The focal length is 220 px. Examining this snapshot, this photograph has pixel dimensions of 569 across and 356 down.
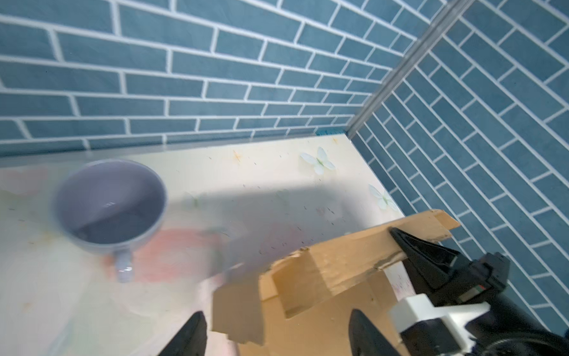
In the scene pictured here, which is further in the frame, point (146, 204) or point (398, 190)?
point (398, 190)

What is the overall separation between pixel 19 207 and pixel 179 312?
25.2 cm

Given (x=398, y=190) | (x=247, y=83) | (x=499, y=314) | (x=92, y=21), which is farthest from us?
(x=398, y=190)

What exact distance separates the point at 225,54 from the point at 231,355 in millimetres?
437

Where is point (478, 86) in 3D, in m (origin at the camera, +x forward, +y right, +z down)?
(0.589, 0.489, -0.213)

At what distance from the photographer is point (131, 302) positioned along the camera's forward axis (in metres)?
0.267

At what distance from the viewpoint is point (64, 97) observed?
298mm

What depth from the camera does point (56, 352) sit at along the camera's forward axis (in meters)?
0.213

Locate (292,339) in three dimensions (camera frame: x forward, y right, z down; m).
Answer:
(0.331, 0.013, 0.242)

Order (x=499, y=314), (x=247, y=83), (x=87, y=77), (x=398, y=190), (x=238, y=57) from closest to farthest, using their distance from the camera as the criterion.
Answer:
(x=499, y=314) < (x=87, y=77) < (x=238, y=57) < (x=247, y=83) < (x=398, y=190)

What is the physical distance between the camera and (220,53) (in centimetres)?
37.0

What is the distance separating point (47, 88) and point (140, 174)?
0.151 m

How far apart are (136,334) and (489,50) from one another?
0.884 metres

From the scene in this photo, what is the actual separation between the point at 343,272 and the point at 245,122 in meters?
0.412

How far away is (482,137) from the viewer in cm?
59.4

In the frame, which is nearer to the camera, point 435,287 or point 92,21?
point 435,287

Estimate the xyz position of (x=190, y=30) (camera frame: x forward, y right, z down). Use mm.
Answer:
(320, -136, -197)

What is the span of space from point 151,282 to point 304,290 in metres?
0.226

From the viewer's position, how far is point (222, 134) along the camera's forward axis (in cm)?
52.6

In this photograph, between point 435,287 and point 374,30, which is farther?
point 374,30

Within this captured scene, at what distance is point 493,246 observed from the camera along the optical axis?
0.596 meters

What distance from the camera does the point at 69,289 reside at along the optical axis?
24.7 cm

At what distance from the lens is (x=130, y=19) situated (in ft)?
0.908
